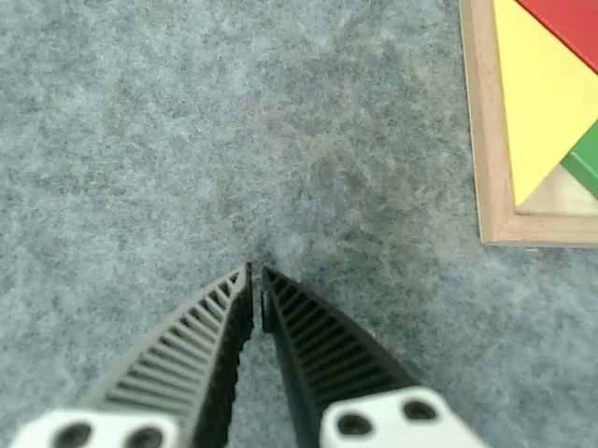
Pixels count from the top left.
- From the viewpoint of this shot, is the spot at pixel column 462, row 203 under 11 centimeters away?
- No
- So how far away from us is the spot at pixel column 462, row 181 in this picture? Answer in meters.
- About 0.163 meters
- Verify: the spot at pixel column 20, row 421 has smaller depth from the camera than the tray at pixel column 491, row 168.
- Yes
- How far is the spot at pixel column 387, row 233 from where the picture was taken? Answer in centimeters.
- About 15.5 centimeters
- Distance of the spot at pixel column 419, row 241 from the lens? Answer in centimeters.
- About 15.6 centimeters
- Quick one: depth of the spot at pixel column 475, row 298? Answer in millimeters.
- About 155 millimeters
